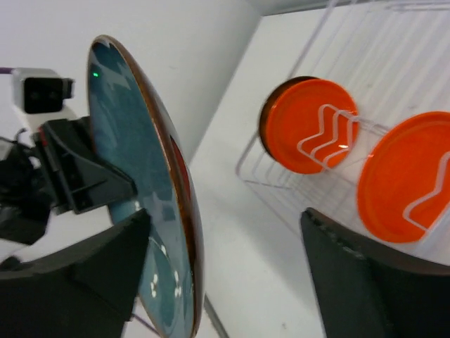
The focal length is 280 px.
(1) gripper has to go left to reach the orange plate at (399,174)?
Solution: nope
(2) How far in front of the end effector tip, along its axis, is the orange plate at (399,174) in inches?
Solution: around 4 inches
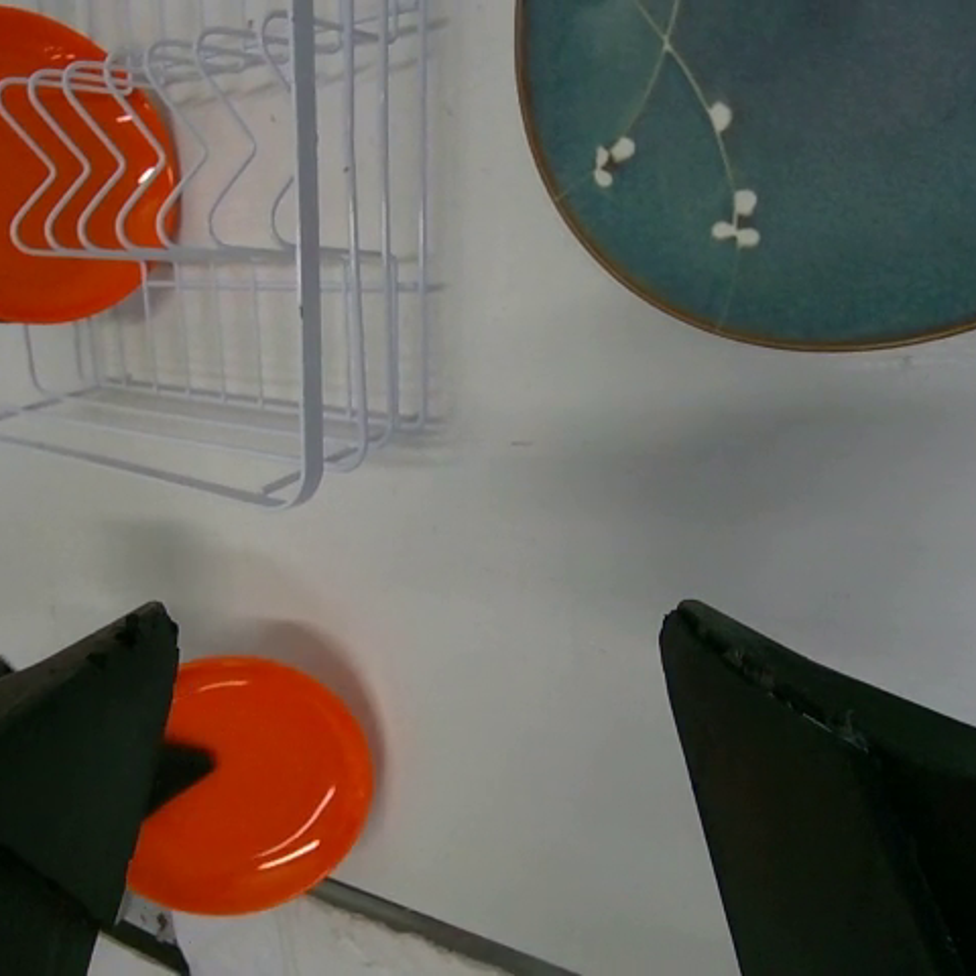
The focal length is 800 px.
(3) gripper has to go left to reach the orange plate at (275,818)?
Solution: yep
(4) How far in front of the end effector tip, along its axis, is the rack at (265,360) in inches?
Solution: around 10 inches
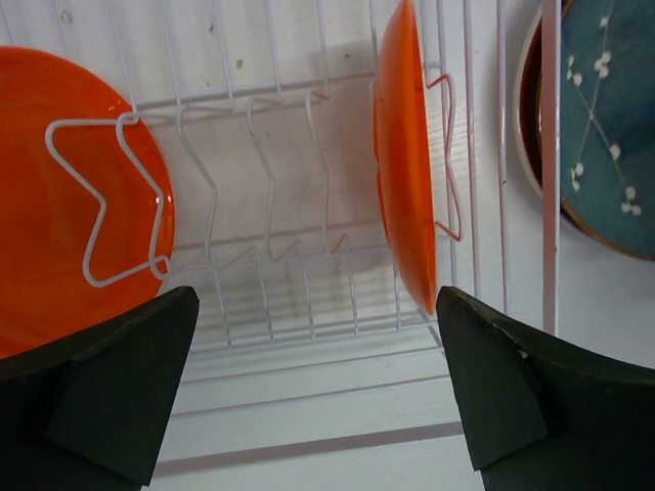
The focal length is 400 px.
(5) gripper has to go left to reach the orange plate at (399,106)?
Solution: nope
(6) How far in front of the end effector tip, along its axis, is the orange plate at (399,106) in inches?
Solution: around 2 inches
